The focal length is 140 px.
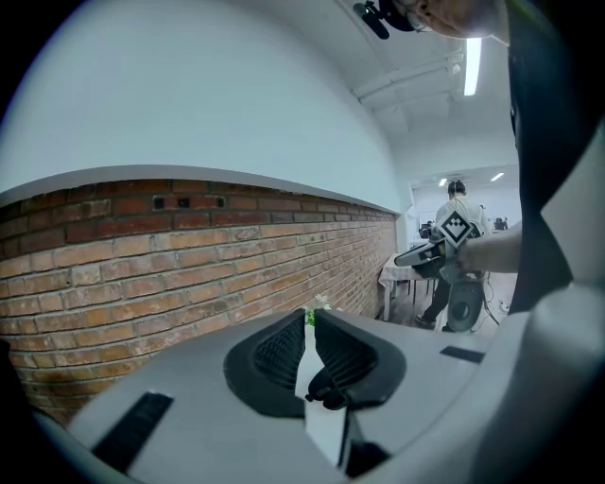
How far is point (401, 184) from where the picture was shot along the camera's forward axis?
2381 mm

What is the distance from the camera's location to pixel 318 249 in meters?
0.808

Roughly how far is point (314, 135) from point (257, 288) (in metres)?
0.739

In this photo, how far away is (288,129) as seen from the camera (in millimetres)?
480

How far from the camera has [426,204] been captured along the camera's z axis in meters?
4.126

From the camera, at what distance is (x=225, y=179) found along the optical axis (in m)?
0.385

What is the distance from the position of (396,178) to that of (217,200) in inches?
120.26

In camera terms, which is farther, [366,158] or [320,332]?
[366,158]

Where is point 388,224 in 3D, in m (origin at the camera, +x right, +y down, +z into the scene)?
(1.363, -0.277, 2.115)

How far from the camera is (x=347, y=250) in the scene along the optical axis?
3.462ft

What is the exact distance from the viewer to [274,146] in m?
0.435

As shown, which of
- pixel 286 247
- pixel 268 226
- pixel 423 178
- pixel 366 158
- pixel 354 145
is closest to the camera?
pixel 268 226

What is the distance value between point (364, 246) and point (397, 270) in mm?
585

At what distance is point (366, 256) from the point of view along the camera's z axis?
1338 mm

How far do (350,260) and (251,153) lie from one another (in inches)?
38.11

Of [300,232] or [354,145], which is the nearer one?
[300,232]

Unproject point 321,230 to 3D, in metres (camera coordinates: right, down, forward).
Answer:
(0.099, -0.067, 0.837)
